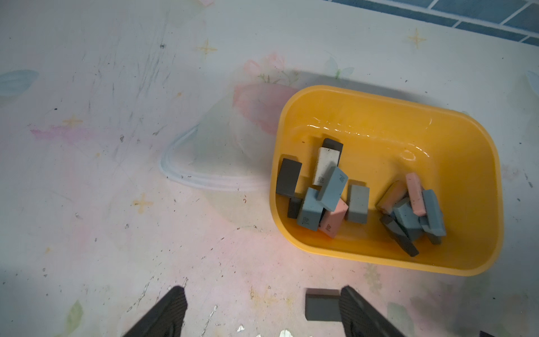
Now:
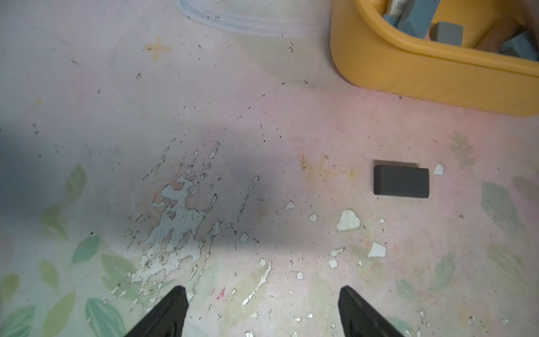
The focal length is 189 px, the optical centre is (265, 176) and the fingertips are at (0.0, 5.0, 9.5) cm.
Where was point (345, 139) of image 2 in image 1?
[284, 272]
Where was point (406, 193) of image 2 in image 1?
[327, 319]
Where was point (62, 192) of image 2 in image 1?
[63, 324]
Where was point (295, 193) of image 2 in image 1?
[245, 318]
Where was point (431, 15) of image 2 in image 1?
[340, 192]
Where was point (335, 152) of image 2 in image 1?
[276, 282]
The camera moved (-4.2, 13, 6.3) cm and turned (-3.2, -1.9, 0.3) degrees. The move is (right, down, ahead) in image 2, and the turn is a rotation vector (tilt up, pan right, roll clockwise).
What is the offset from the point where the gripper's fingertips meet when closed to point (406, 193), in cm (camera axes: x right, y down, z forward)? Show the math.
In image 1: (327, 319)
Lens distortion: small, but non-square pixels can throw off triangulation
Estimated depth ~ 16.5 cm
Right of the camera ~ 12.4 cm
Down from the camera ~ 1.3 cm
From the fingertips = (right, down, depth) - fingertips = (12.4, 1.3, 16.5) - (0.0, 5.0, 9.5) = (12.4, -3.7, 7.0) cm
Is that point where the fingertips would close? no
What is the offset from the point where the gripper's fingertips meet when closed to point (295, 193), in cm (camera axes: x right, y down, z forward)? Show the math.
In image 1: (245, 318)
Lens distortion: small, but non-square pixels can throw off triangulation
Estimated depth ~ 16.8 cm
Right of the camera = (x - centre x) * depth / focal length = (295 - 265) * 16.8 / 189 = 2.7 cm
Down from the camera = (y - centre y) * depth / focal length = (193 - 176) * 16.8 / 189 = 1.5 cm
From the fingertips = (right, down, depth) - fingertips = (2.7, 1.5, 16.8) - (0.0, 5.0, 9.5) = (2.7, -3.5, 7.3) cm
Is that point where the fingertips would close? no
